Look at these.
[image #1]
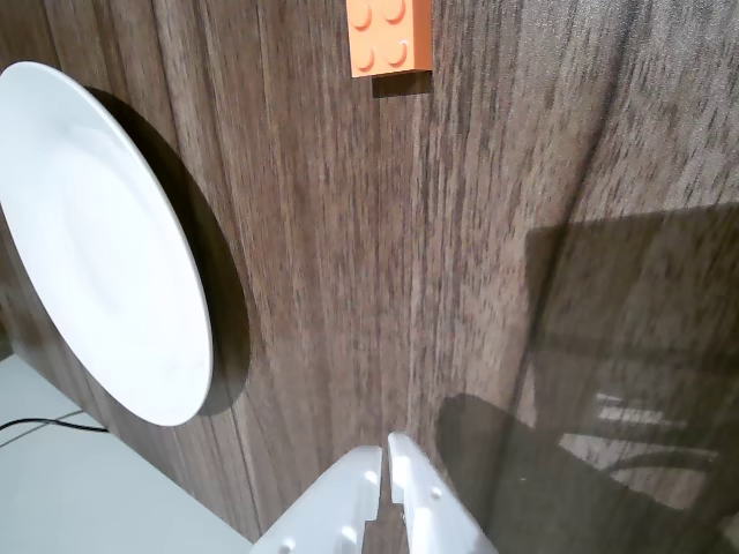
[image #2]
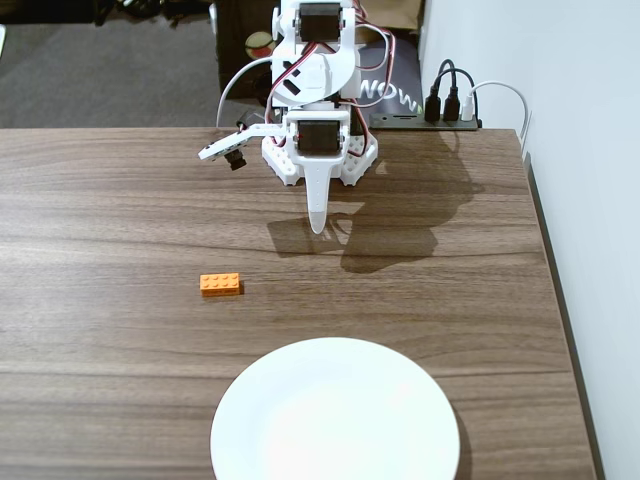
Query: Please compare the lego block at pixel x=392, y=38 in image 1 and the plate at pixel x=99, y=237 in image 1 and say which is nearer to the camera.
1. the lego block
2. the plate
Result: 1
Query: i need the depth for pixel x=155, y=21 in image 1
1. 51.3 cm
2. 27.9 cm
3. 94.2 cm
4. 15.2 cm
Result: 4
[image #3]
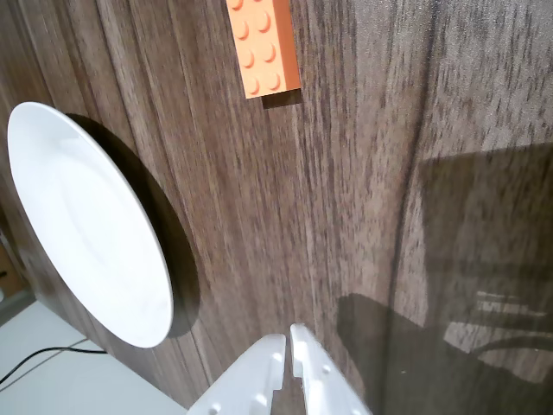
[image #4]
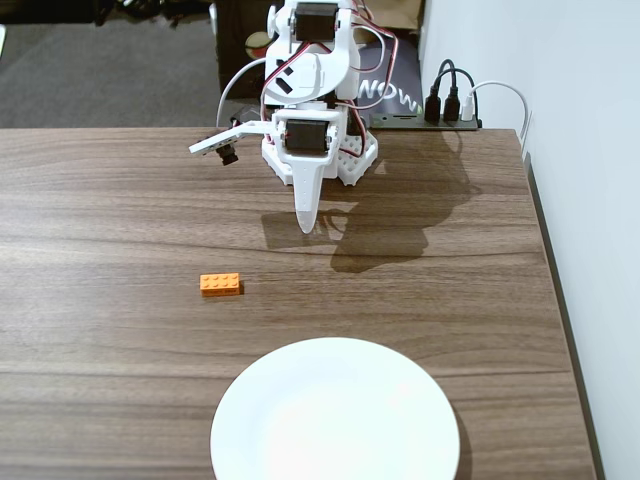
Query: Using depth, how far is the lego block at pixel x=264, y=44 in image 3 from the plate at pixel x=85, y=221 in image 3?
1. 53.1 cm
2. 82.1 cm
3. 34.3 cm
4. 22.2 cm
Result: 4
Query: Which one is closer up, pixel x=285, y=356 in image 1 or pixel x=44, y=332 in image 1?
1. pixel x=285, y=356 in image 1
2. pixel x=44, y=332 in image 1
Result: 1
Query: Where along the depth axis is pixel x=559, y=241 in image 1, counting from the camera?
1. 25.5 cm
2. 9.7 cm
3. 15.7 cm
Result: 2
